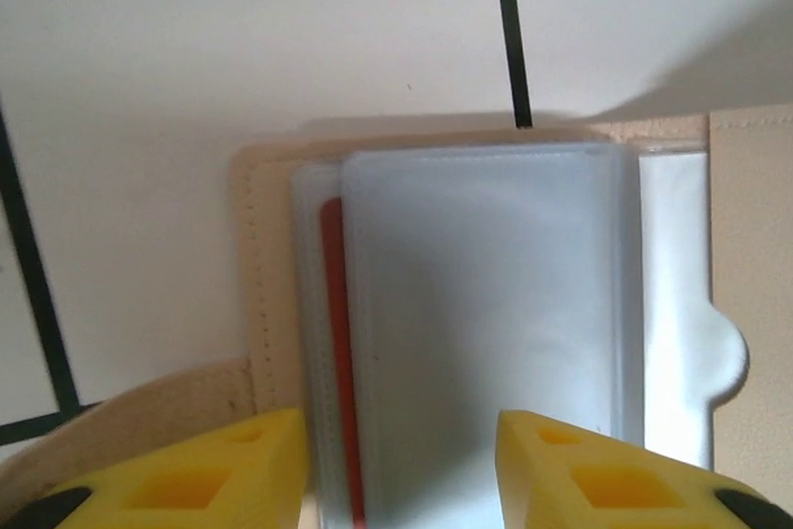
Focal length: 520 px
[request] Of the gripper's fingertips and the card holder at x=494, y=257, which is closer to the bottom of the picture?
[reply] The gripper's fingertips are closer to the bottom edge than the card holder at x=494, y=257.
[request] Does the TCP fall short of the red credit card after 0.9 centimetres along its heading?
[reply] yes
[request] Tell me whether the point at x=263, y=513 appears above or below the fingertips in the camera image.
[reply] The point at x=263, y=513 appears below the fingertips in the camera image.
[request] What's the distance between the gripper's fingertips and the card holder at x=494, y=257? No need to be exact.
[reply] The distance from the fingertips to the card holder at x=494, y=257 is 4 centimetres.
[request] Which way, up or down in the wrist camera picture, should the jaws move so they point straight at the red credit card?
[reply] To aim directly at the red credit card, the end effector must shift, in its own camera frame, up.
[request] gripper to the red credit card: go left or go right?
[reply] The lateral correction needed for the red credit card is to the left.
